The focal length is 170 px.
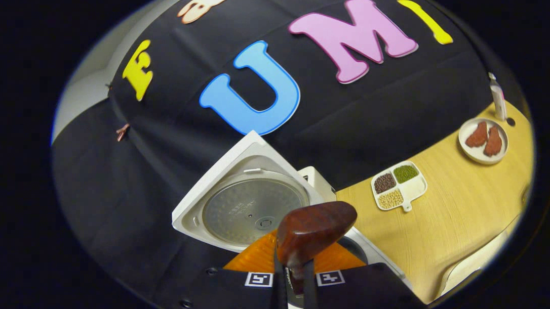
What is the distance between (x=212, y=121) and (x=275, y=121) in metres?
0.22

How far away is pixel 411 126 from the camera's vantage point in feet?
1.33

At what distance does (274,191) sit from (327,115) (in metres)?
0.34

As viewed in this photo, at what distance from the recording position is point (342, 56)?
0.36m

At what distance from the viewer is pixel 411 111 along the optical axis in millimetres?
379

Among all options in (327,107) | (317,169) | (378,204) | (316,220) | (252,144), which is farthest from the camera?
(317,169)

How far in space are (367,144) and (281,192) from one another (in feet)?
1.32

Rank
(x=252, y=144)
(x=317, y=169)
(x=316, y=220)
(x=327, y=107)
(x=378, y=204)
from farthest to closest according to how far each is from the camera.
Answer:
(x=317, y=169) > (x=327, y=107) > (x=378, y=204) > (x=252, y=144) > (x=316, y=220)

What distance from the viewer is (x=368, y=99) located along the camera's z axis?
0.41 metres

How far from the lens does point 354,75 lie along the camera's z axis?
1.254ft

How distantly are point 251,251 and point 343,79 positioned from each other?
497mm

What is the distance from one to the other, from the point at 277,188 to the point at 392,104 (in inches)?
18.25

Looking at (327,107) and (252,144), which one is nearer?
(252,144)

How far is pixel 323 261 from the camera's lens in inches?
2.97

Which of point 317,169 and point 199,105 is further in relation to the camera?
point 317,169

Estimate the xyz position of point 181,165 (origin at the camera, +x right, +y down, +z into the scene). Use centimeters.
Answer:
(-37.0, 4.7, 56.2)

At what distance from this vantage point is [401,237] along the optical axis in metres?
0.24

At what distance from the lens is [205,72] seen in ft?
1.41

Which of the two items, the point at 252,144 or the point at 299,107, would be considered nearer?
the point at 252,144

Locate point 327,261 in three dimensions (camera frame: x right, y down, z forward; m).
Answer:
(0.030, 0.075, 0.076)

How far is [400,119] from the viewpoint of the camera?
16.01 inches

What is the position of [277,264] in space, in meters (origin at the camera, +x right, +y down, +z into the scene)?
(-0.001, 0.076, 0.077)

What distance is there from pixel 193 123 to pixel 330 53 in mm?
511
